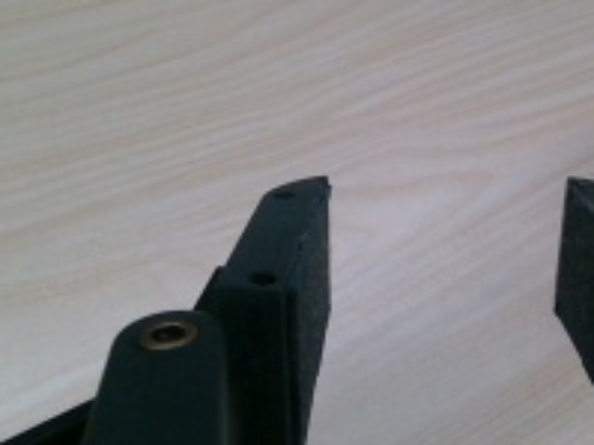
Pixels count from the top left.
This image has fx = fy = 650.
Operator: Find the distance between the spot at pixel <485, 249> and the camera. Reply in plain English.
Robot: I'd estimate 0.230 meters.
Operator: is the spot at pixel <526, 341> closer than 0.14 meters to the camera
Answer yes or no.
Robot: No.
Operator: Does the spot at pixel <586, 434> appear deeper in the image than the spot at pixel <446, 240>? Answer yes or no.
Robot: No.
Operator: what is distance of the spot at pixel <28, 341> to the camera
Reply in plain English.
Robot: The depth is 0.209 meters.
Operator: What's the camera depth reading for the spot at pixel <470, 335>? Reply in plain English.
Robot: Roughly 0.208 meters.
Operator: How far off is the spot at pixel <168, 306> from whoever took this picture? Reply in plain English.
Robot: Roughly 0.217 meters.
